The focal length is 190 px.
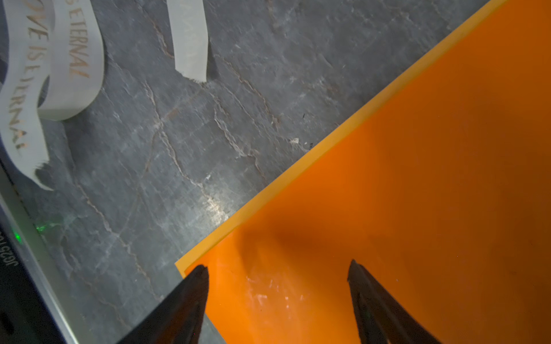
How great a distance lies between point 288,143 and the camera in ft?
0.430

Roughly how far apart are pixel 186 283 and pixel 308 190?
3.23 inches

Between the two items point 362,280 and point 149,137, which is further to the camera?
point 149,137

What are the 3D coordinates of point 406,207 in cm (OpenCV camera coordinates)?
(8.1, 2.5, 12.3)

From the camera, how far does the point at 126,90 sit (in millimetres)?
138

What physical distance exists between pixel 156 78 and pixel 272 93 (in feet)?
0.274

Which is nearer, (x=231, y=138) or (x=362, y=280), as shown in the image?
(x=362, y=280)

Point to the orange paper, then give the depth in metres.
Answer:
[417, 178], 0.122 metres

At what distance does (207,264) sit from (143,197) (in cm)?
6.3

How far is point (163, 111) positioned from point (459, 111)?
194 millimetres

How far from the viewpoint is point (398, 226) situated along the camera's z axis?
0.123 meters

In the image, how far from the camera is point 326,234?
0.127 m

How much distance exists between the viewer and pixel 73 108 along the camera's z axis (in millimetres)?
137

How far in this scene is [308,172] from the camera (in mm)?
129

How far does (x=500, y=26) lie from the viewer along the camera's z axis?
12.1 centimetres

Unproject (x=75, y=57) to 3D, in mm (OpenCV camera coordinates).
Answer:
(-145, -72, 138)

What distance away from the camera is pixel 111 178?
0.455 feet
